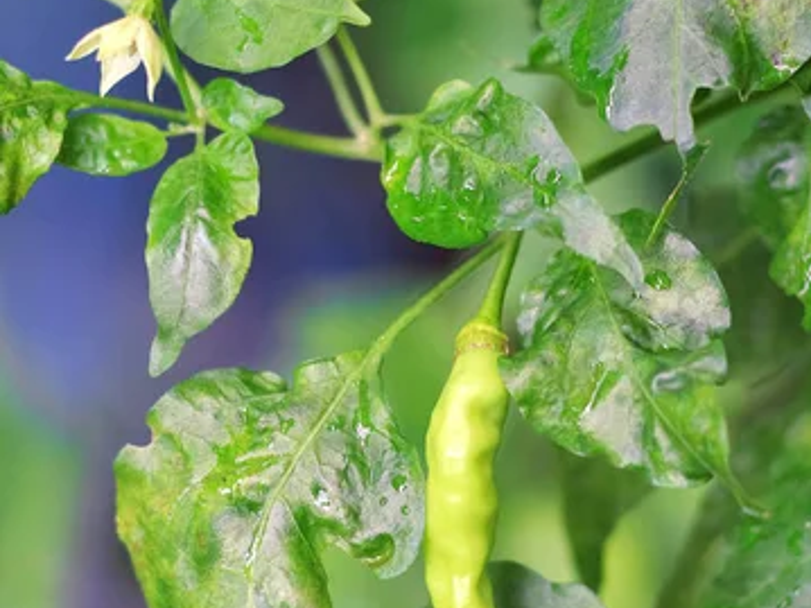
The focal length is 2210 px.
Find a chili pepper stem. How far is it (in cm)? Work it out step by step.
Pixel: (500, 283)
Endpoints: (489, 322), (513, 236)
Size in the image = √((513 − 489)² + (322 − 236)²) = 89 px
Physical size ≈ 1.4 cm
Depth = focal length × physical size ÷ size in the image = 2210 × 1.4 ÷ 89 = 34.8 cm
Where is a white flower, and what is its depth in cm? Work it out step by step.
Pixel: (123, 50)
Endpoints: (75, 44), (161, 57)
Size in the image = √((161 − 75)² + (57 − 44)²) = 87 px
Physical size ≈ 1.3 cm
Depth = focal length × physical size ÷ size in the image = 2210 × 1.3 ÷ 87 = 33.0 cm
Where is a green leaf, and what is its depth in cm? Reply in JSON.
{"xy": [249, 600], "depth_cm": 33.3}
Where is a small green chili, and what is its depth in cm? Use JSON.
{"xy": [473, 527], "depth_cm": 34.7}
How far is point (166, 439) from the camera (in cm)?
34.2
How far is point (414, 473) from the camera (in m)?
0.34
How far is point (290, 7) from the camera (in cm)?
32.9
